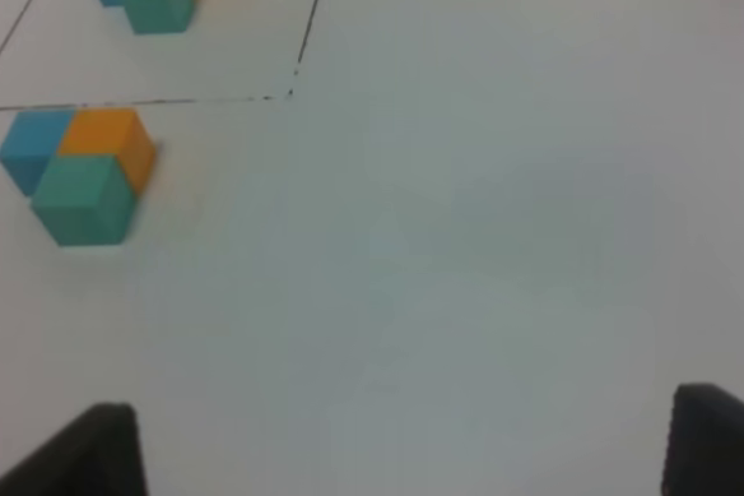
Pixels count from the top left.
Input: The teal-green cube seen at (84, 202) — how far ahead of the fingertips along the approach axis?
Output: 32.8 cm
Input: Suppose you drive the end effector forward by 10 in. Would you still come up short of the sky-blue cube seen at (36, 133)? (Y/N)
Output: Y
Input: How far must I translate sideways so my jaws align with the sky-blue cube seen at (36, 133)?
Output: 20.2 cm to the left
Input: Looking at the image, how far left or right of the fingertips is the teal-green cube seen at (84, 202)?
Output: 15.8 cm to the left
